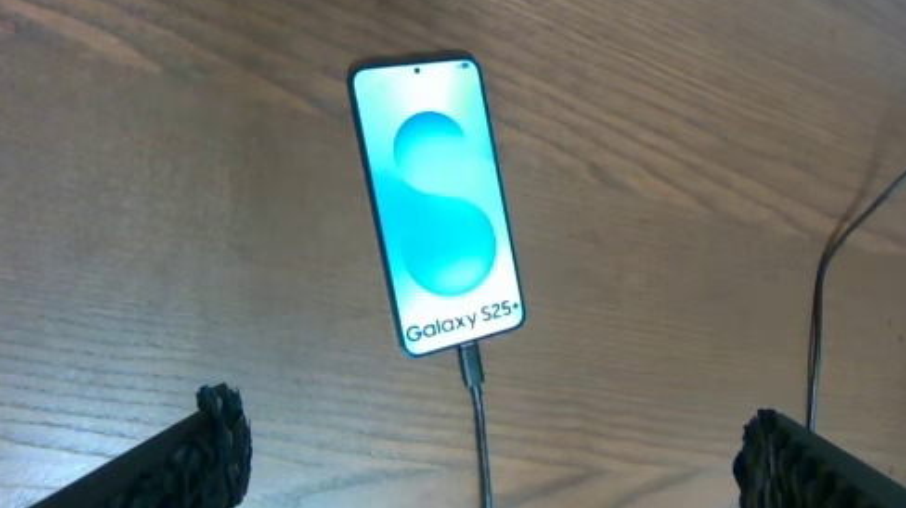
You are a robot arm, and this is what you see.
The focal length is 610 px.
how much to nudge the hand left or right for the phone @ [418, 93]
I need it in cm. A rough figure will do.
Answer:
It's 4 cm left.
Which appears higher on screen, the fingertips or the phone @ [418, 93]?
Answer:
The phone @ [418, 93] is higher in the 2D image.
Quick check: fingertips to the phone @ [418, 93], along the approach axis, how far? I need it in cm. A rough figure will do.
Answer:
The phone @ [418, 93]: 25 cm.
